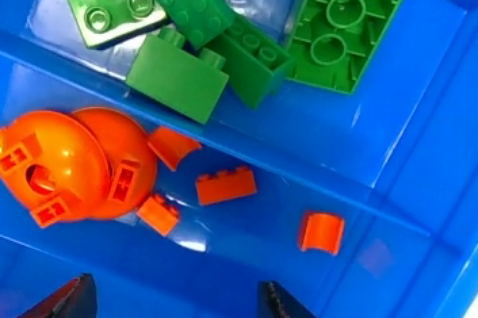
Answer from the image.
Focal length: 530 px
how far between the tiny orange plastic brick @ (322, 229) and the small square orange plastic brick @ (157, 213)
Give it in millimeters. 71 mm
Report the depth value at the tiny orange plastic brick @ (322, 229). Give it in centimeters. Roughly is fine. 23 cm
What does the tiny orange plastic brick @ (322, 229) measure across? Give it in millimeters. 18 mm
